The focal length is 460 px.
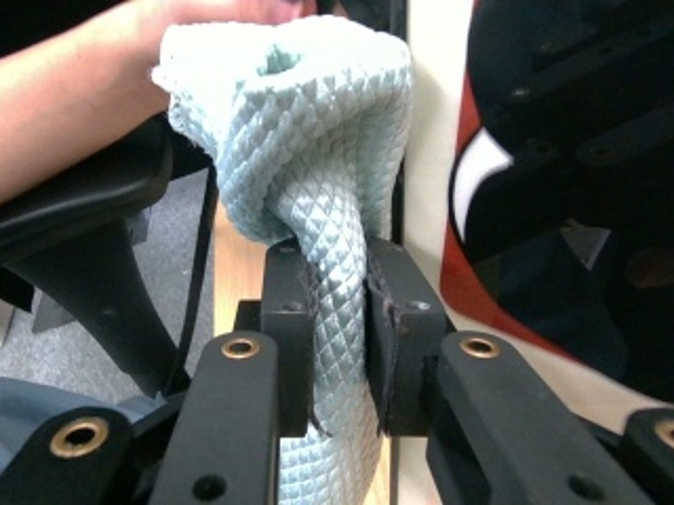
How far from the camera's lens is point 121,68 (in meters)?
0.218

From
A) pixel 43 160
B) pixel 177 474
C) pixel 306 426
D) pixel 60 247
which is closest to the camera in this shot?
pixel 177 474

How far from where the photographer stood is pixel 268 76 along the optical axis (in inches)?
3.01

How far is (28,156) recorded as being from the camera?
0.796 ft

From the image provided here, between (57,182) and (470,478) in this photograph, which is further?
(57,182)

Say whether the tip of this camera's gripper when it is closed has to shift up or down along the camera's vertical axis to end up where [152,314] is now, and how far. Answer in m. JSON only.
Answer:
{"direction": "down", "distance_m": 0.050}

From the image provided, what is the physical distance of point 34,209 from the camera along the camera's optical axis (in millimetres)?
260

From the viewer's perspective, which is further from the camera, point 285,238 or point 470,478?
point 285,238

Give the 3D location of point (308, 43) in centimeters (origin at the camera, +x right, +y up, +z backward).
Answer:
(-0.5, 3.7, -8.2)

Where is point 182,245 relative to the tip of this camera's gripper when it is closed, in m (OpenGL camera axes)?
(-0.464, 0.028, -1.224)

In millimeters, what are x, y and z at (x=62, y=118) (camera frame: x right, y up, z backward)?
(-148, 72, -232)

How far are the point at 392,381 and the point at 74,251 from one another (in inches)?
12.10

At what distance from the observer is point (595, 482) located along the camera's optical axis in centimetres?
4.9

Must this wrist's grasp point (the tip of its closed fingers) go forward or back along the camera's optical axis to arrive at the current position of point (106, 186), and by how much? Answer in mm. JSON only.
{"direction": "forward", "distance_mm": 152}

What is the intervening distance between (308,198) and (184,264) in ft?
4.191

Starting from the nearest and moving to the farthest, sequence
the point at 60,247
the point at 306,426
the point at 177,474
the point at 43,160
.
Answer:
1. the point at 177,474
2. the point at 306,426
3. the point at 43,160
4. the point at 60,247

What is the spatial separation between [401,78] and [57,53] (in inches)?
8.42

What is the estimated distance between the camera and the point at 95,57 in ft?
0.708

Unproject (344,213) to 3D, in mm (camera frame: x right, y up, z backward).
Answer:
(1, 7, -88)

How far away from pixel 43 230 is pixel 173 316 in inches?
37.87

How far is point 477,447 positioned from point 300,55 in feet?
0.222

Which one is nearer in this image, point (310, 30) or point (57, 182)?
point (310, 30)

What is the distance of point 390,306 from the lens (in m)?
0.076

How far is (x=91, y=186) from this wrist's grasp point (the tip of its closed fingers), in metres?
0.217

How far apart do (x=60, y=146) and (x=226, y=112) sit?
217 mm

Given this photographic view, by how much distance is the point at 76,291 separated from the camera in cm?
34.6

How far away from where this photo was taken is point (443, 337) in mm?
74
